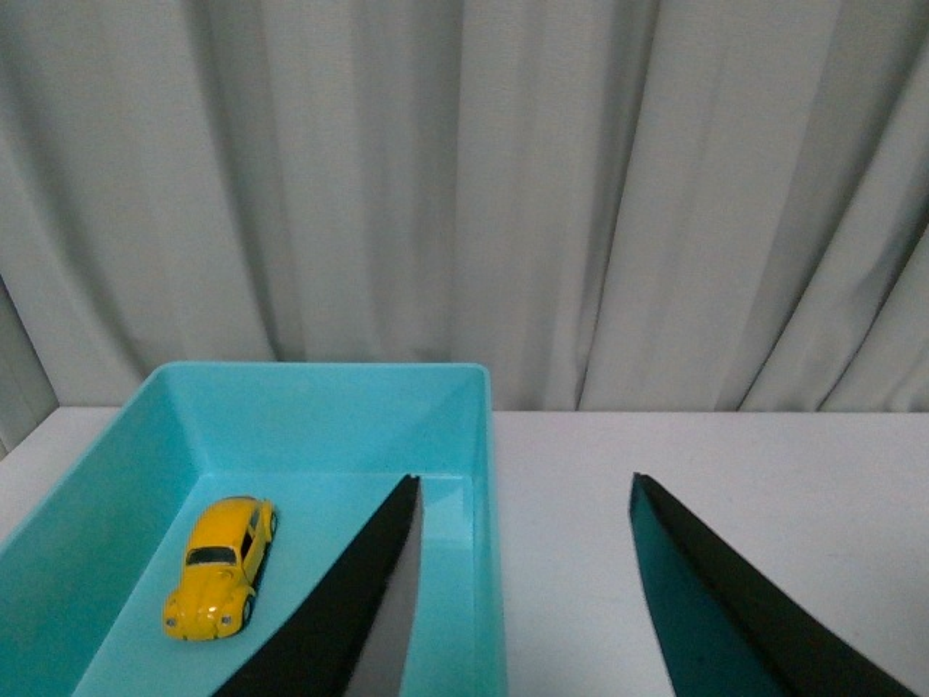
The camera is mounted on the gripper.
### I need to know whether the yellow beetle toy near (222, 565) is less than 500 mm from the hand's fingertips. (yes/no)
Yes.

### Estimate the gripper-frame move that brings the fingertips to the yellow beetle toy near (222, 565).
Left: 156 mm, down: 216 mm, forward: 163 mm.

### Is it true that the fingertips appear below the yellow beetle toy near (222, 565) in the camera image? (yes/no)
No.

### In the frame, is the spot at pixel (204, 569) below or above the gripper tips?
Below.

